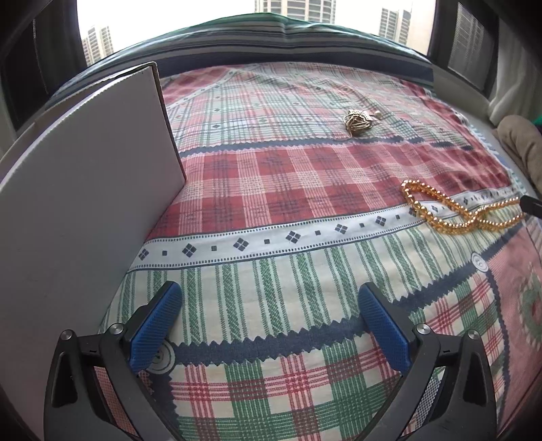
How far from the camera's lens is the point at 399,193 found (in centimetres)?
15.1

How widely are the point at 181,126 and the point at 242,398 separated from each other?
268 mm

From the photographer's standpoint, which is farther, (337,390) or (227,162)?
(227,162)

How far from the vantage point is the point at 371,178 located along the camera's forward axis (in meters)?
0.164

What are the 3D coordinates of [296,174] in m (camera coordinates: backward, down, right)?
(-0.165, -0.040, 0.022)

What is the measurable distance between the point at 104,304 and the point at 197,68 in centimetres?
47.5

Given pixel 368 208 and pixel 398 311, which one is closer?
pixel 398 311

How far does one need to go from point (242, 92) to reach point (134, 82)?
0.242m

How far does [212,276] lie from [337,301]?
0.237ft

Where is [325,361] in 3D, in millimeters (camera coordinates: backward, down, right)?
(-88, 70, 29)

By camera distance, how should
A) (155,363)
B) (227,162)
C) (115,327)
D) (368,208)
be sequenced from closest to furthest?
(115,327) → (155,363) → (368,208) → (227,162)

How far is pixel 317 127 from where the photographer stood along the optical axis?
0.210 metres

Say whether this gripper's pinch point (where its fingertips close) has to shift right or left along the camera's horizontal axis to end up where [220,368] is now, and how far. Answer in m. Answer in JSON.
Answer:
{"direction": "left", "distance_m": 0.024}

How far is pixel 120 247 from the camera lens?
0.345ft

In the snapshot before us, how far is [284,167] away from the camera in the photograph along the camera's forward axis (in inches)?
6.67

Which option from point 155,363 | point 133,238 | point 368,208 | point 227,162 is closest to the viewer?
point 155,363

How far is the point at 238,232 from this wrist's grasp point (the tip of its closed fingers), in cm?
3.5

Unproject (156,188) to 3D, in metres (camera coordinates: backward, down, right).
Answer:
(-0.126, -0.025, -0.077)

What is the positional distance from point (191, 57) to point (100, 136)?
0.426 metres

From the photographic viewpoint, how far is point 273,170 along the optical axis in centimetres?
16.7

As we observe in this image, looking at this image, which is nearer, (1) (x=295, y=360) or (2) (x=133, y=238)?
(1) (x=295, y=360)

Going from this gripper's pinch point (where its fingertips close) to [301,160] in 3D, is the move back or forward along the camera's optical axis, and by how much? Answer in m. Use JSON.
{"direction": "forward", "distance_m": 0.046}

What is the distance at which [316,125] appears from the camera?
213mm

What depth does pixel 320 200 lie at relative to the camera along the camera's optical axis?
14.9 cm

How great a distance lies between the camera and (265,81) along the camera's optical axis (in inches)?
11.62

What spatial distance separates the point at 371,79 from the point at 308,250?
1.639 feet

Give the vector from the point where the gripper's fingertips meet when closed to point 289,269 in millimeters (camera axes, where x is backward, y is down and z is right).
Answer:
(12, -9, 12)
